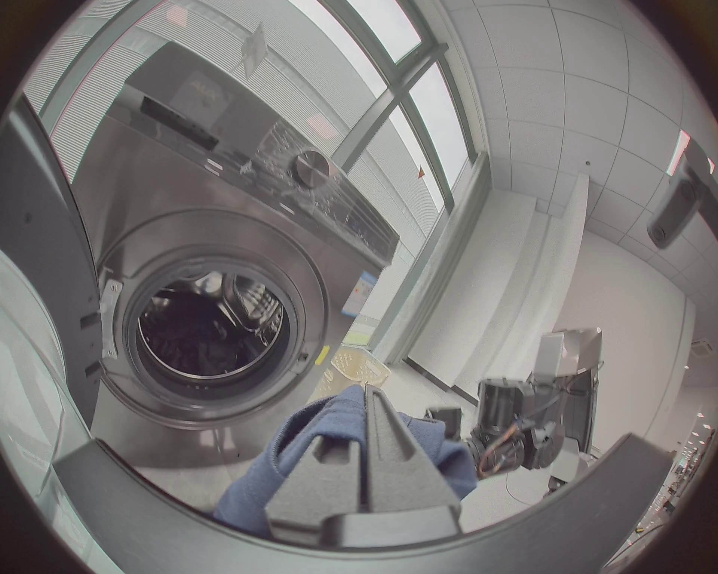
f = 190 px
The distance between the camera and the surface at 456,183 comes out to 2070 mm.
The distance between the camera and the surface at 462,264 comes out to 2419 mm.
The distance between the camera and the surface at 325,108 comes out to 877 mm.
